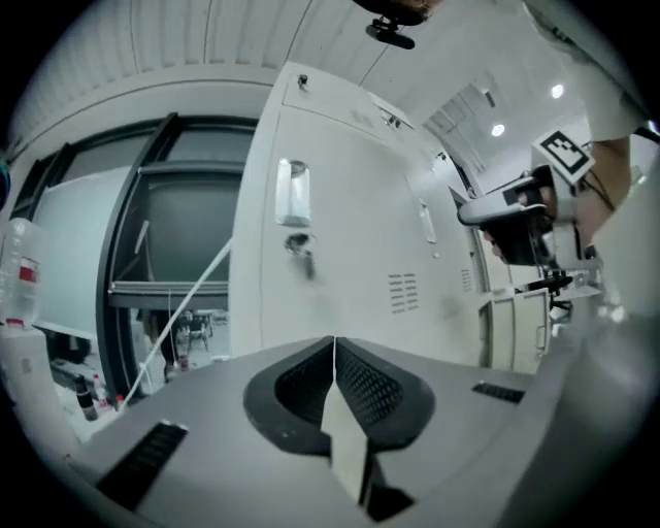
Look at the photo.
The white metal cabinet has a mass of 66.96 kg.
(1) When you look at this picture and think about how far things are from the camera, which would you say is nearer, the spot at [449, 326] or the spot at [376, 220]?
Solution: The spot at [376, 220]
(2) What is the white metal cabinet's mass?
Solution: The white metal cabinet has a mass of 66.96 kg.
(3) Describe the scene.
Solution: A wide-angle wrist view shows a gripper with black textured fingers in front of tall white metal cabinets. Dark-framed windows are on the left, with a few bottles near them. On the right, a person holds a device with a black and white square marker.
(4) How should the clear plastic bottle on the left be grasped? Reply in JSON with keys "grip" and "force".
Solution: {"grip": "around the sides of the body", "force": "gentle, to avoid crushing it"}
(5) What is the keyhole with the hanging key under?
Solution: The cabinet's silver handle.
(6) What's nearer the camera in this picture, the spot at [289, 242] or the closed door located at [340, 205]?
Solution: The spot at [289, 242]
